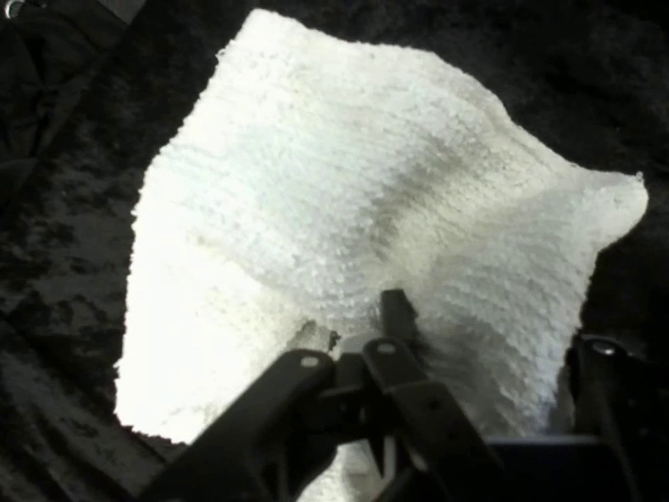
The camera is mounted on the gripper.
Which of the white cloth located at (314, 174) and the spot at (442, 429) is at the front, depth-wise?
That's the spot at (442, 429).
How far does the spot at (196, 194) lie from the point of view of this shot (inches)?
Its depth is about 6.0 inches.
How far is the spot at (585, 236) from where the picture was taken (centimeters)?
The spot at (585, 236) sits about 13.3 centimeters away.
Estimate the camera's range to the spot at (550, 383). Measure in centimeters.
Roughly 12.4 centimeters.
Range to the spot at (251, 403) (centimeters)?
Close to 10.5 centimeters.
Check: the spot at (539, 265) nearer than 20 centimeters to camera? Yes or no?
yes
